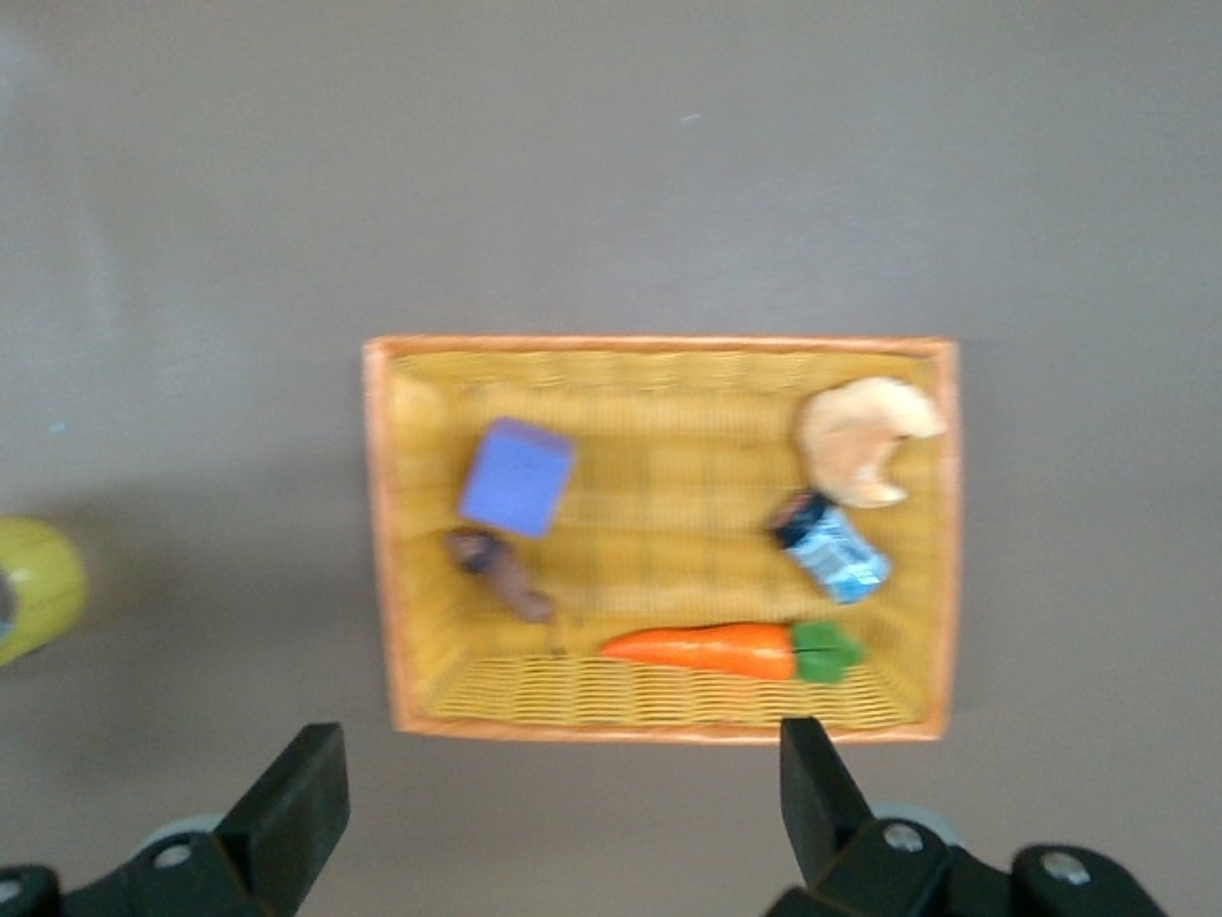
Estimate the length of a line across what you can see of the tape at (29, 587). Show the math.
Real size ≈ 9.5 cm
Edges: (43, 522), (43, 644)
Size in the image = 644 − 522 = 122 px
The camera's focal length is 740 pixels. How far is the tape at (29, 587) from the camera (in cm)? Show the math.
Depth = focal length × real size ÷ size in the image = 740 × 9.5 ÷ 122 = 57.6 cm
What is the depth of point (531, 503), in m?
0.508
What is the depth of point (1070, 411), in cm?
55.6
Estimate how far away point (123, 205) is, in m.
0.555
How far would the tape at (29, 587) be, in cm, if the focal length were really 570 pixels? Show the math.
Depth = focal length × real size ÷ size in the image = 570 × 9.5 ÷ 122 = 44.4 cm
